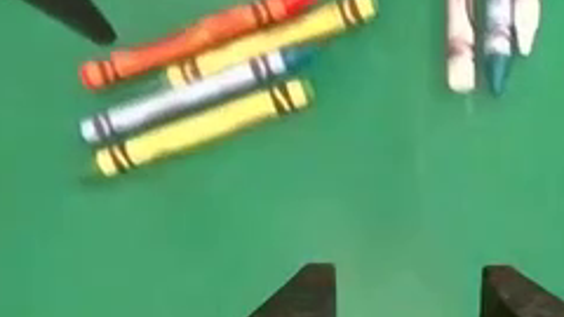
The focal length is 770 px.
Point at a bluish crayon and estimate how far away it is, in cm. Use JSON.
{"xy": [163, 104], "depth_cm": 27.3}
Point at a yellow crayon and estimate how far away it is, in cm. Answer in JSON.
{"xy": [278, 99], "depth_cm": 26.5}
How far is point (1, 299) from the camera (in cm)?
26.9
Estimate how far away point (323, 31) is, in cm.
27.2
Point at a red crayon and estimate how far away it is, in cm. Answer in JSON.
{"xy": [243, 19], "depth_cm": 27.8}
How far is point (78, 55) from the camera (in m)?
0.294
